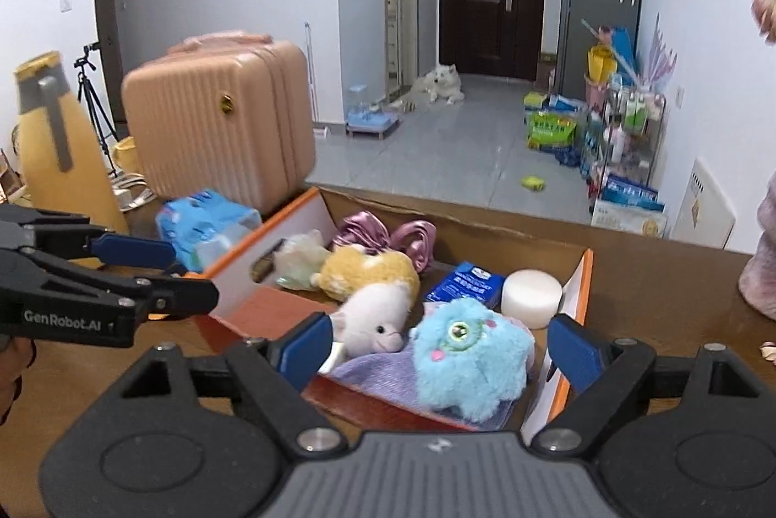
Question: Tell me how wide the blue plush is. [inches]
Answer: The blue plush: about 3.4 inches.

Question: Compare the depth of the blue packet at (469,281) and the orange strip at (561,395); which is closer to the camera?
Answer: the orange strip

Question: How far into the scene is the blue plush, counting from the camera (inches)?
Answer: Its depth is about 10.8 inches.

